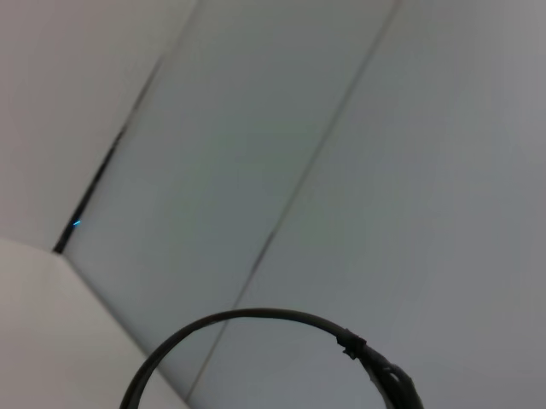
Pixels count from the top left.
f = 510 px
> Tell me the distance from the camera to the point at (31, 340).
52 centimeters
> Tell me the distance from the camera to the point at (190, 14).
79 centimeters
> Tell me the distance from the camera to the point at (229, 335).
55 centimeters
> Tell me the distance from the camera to the point at (130, 236).
72 centimeters
> Tell me the distance from the camera to the point at (101, 60).
75 centimeters
> Tell me the distance from the camera to the point at (150, 138).
76 centimeters
> I need the actual distance from the point at (298, 183) to the point at (229, 335), not the on-screen one.
18 centimeters
> In this picture, how far from the camera is the point at (298, 183)?
55 centimeters
